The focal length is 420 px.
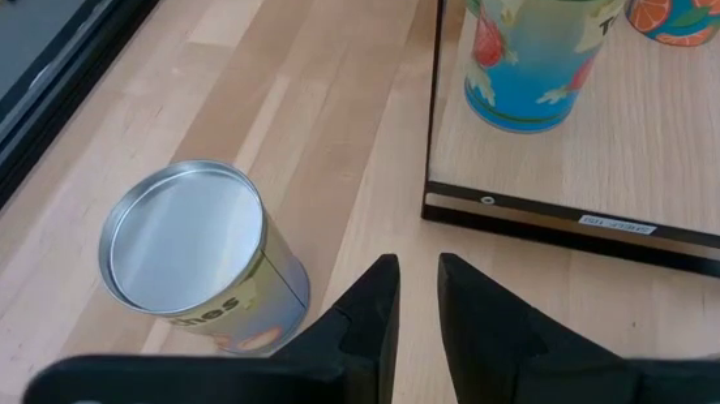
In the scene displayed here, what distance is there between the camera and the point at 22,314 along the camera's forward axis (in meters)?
0.263

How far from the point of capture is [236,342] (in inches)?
8.32

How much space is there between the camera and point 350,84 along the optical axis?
33.3cm

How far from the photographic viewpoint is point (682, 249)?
0.226 metres

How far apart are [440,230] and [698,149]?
0.508 ft

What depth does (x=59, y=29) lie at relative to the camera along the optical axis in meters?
1.689

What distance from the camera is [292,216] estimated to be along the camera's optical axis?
11.09 inches

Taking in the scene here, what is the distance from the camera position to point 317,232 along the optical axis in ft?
0.901

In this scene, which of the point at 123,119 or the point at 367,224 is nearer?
the point at 367,224

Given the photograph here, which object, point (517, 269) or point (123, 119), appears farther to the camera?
point (123, 119)

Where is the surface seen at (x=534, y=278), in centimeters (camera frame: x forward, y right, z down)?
(25.0, 10.5, 4.6)

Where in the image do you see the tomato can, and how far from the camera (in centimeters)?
(528, 47), 19.5 centimeters

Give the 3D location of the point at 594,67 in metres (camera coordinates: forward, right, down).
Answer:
(0.265, 0.152, -0.088)

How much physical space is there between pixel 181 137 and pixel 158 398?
313 mm

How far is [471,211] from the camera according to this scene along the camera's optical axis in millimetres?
253

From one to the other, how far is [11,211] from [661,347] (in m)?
0.422

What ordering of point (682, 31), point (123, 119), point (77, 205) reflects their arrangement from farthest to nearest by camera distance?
point (123, 119)
point (77, 205)
point (682, 31)

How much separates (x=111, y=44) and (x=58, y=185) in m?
0.137
